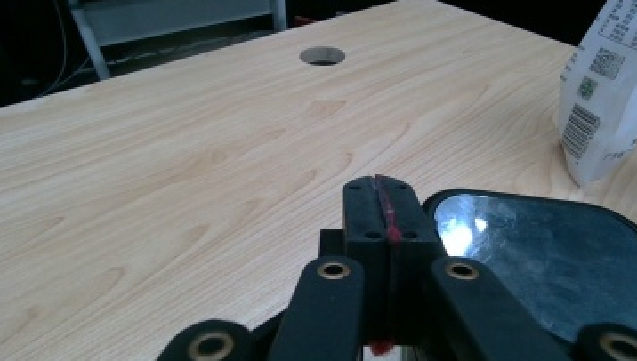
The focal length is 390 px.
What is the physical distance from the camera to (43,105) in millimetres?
347

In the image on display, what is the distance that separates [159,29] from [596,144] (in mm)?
1525

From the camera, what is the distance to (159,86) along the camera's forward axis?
371 mm

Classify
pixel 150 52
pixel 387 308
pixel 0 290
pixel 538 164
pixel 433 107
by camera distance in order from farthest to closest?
pixel 150 52 → pixel 433 107 → pixel 538 164 → pixel 0 290 → pixel 387 308

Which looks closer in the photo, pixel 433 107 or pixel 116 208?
pixel 116 208

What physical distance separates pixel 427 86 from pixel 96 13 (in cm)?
136.3

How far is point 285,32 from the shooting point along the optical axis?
467 mm

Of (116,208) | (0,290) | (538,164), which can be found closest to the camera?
(0,290)

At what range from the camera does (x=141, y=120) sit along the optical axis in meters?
0.328

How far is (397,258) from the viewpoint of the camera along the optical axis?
0.078m

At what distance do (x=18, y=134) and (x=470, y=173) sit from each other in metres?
0.349

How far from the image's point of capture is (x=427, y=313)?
0.247ft

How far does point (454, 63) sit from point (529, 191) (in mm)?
200

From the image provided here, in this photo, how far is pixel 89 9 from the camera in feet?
4.318

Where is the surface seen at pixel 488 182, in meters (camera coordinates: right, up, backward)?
(0.120, -0.001, -0.266)

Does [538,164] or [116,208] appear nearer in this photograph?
[116,208]

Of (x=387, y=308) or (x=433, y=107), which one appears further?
(x=433, y=107)

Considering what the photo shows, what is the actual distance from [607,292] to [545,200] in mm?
35

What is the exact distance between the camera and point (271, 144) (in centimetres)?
30.0

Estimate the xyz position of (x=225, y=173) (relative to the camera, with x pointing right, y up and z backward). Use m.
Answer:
(-0.065, 0.005, -0.276)

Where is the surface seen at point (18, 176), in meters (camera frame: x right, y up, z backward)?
(-0.208, 0.002, -0.276)

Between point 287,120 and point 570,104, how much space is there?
213 mm

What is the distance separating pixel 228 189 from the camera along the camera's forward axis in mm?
263
